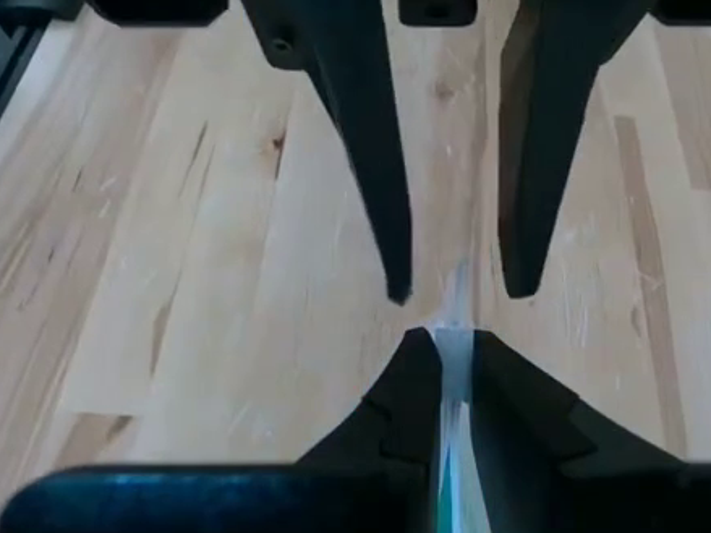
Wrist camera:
is the spot at pixel x=640, y=276 further away than 40 cm from cam
A: No
B: Yes
Answer: A: No
Depth of the spot at pixel x=295, y=190 from the viewer?
A: 32.4 cm
B: 14.9 cm
C: 6.8 cm
D: 3.1 cm
Answer: A: 32.4 cm
I want to know how far the spot at pixel x=360, y=302 is from the camera.
A: 57.7 cm
B: 28.9 cm
C: 115.2 cm
Answer: B: 28.9 cm
which one is more distant the spot at pixel x=517, y=363 or the spot at pixel x=454, y=161
A: the spot at pixel x=517, y=363
B: the spot at pixel x=454, y=161
Answer: B: the spot at pixel x=454, y=161
distance from camera to the spot at pixel x=172, y=213?
A: 32.0 cm
B: 60.5 cm
Answer: A: 32.0 cm
how far away is the spot at pixel x=234, y=179 from the camera in this shot
A: 52.7 cm
B: 32.9 cm
Answer: B: 32.9 cm
